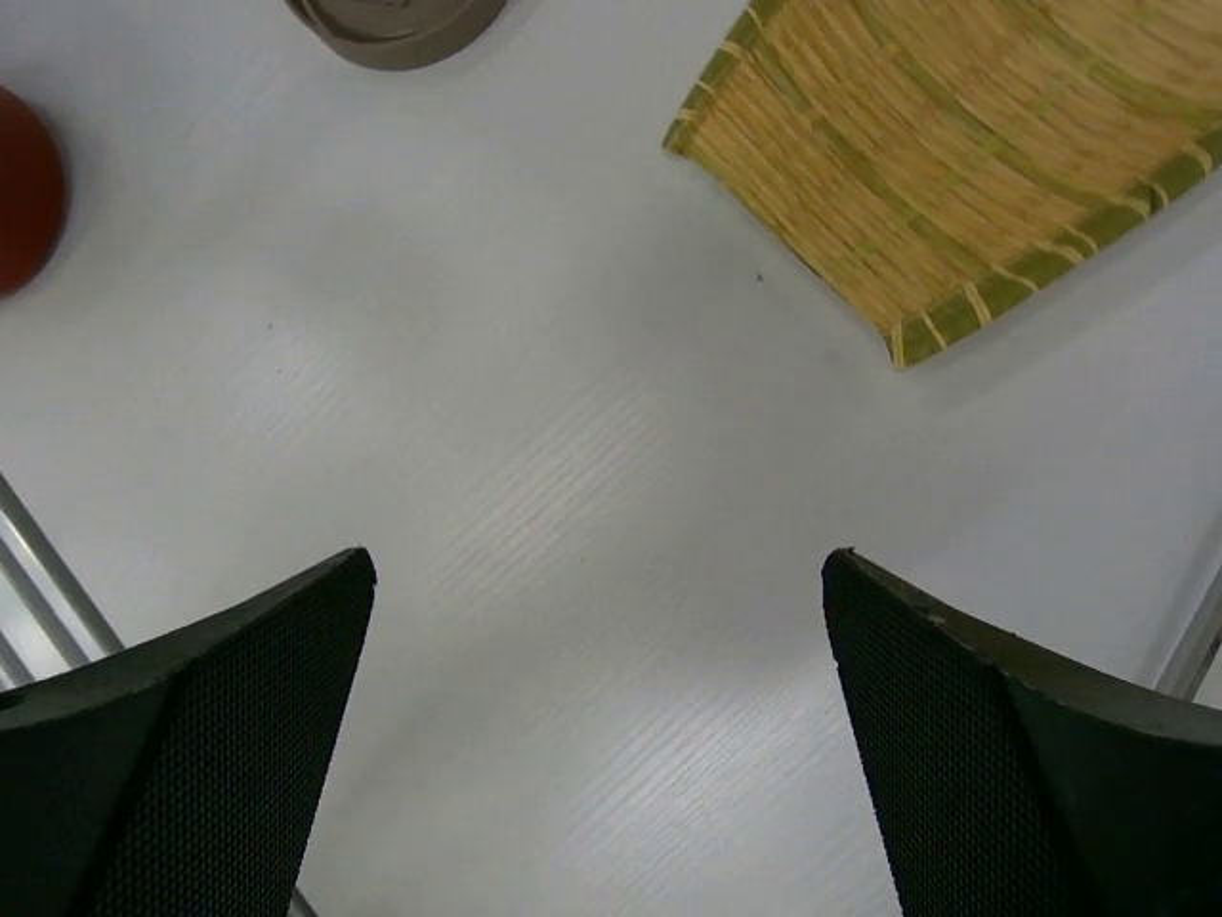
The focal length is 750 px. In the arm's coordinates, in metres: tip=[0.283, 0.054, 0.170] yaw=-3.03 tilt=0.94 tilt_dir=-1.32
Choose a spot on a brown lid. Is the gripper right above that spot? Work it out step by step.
Brown lid: at (371, 33)
Going straight down, the gripper lands at: (666, 536)
Gap right in the image ≈ -0.131 m
Gap up in the image ≈ 0.221 m
Image right, in the arm's axes = (cos(yaw), sin(yaw)) = (cos(-3.03), sin(-3.03)) = (-0.994, -0.111)
Image up, in the arm's axes = (-sin(yaw), cos(yaw)) = (0.111, -0.994)
Move = gap right × image right + gap up × image up = -0.131 × (-0.994, -0.111) + 0.221 × (0.111, -0.994) = (0.155, -0.205) m
Target = tip + move = (0.283, 0.054) + (0.155, -0.205) = (0.438, -0.151) m
Length of the move = √(0.155² + (-0.205)²) = 0.257 m
Lined up (within 0.02 m)? 0.257 ≥ 0.02, so no
